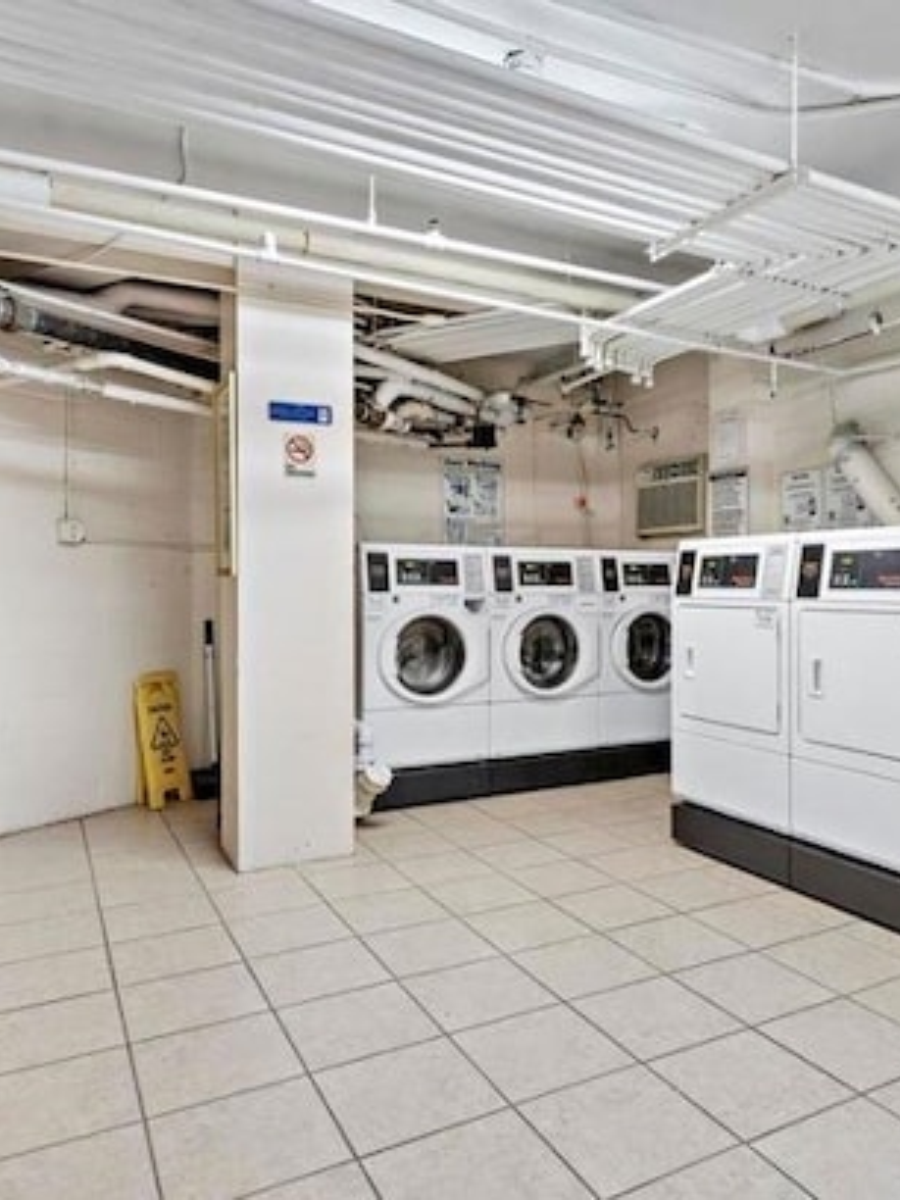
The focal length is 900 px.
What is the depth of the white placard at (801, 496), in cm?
512.9
